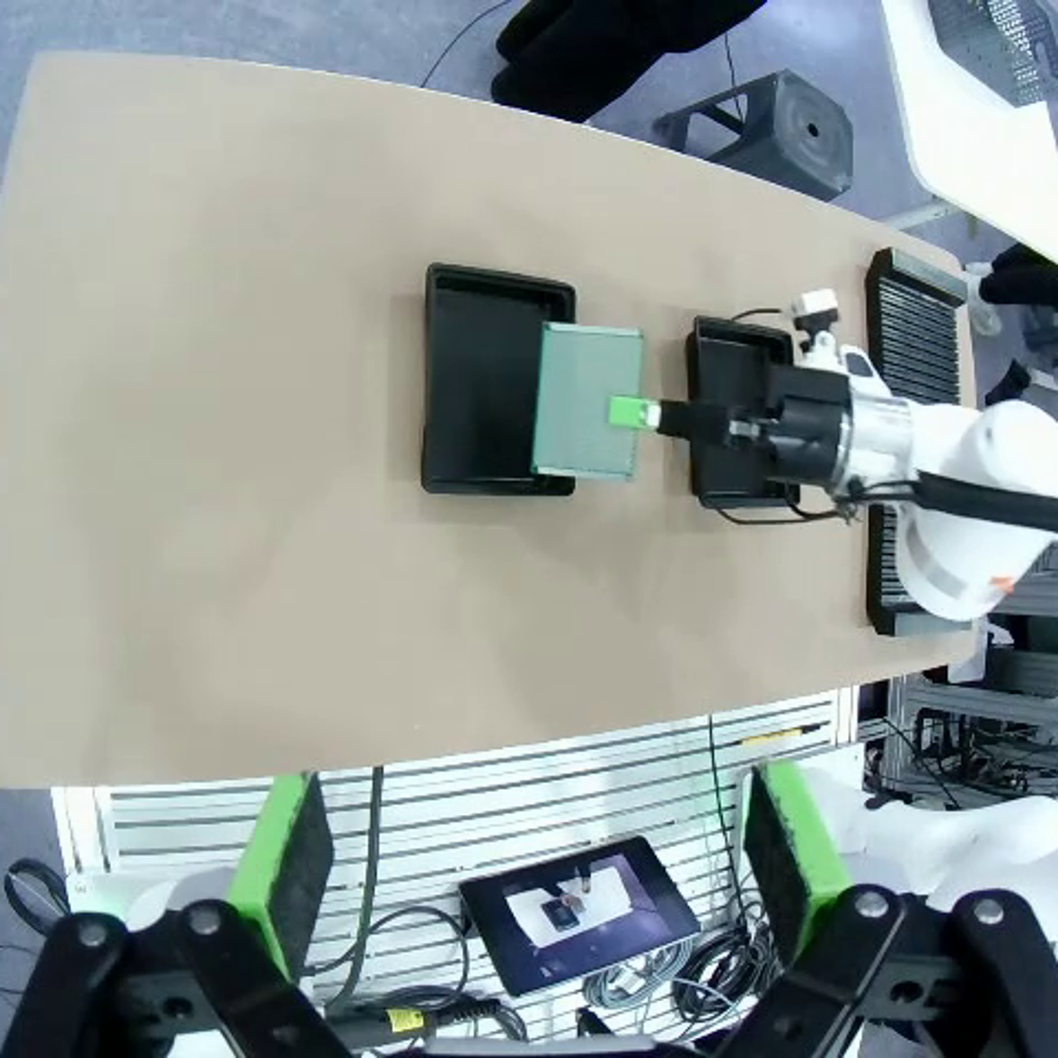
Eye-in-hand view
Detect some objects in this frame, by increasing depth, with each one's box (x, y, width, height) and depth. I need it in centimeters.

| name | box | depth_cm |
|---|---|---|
| black plastic tray | [421, 264, 154, 232] | 67.3 |
| black tablet | [458, 838, 241, 158] | 79.1 |
| black plastic tray | [685, 317, 113, 192] | 80.3 |
| black ribbed rack | [866, 249, 102, 386] | 92.7 |
| black stool | [655, 71, 198, 130] | 150.3 |

